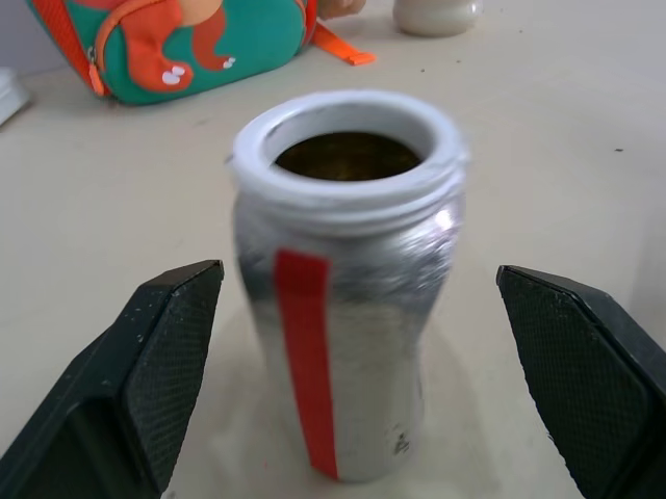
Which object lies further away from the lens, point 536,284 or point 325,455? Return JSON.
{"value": "point 325,455"}
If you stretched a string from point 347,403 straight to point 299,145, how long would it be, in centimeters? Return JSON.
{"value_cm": 6.3}
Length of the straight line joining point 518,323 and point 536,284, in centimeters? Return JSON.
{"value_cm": 1.2}
